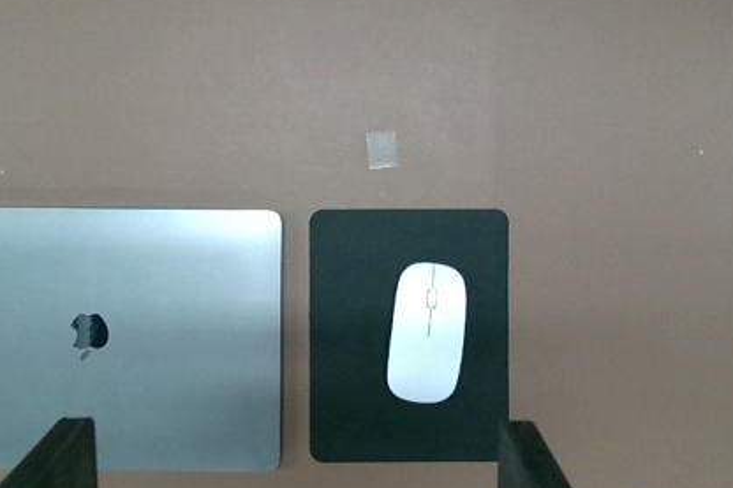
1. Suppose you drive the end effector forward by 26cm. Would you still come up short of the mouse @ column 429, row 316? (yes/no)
yes
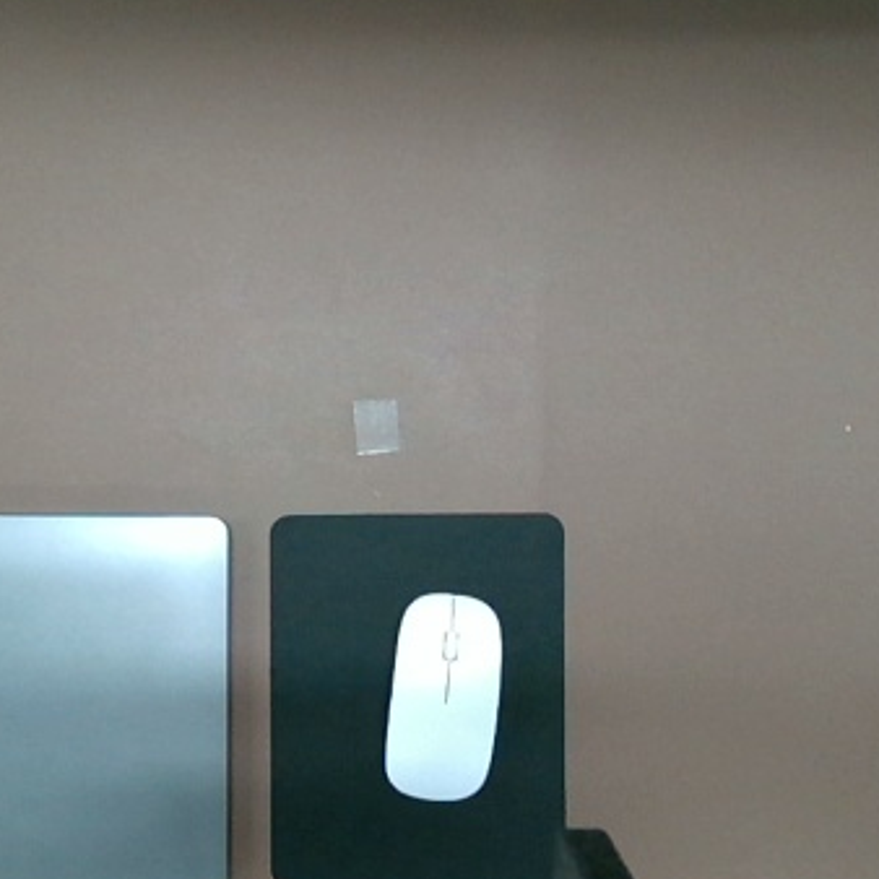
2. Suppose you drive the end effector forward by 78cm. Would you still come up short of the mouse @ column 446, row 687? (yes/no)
no
